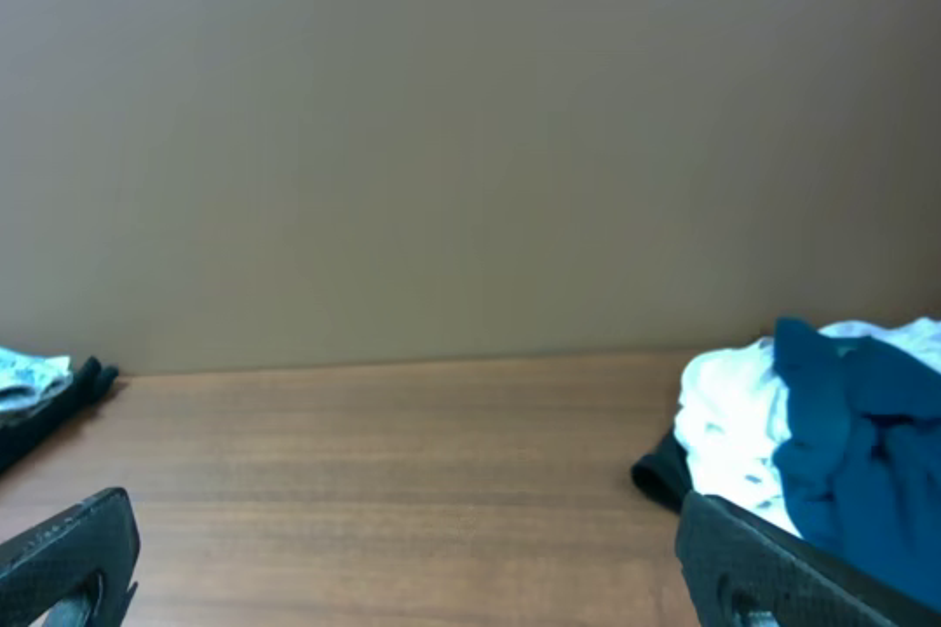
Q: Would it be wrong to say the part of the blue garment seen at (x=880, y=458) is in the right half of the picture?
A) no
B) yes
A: A) no
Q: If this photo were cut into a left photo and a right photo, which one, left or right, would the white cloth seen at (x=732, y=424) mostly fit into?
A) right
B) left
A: A) right
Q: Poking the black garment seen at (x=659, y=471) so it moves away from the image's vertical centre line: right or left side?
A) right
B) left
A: B) left
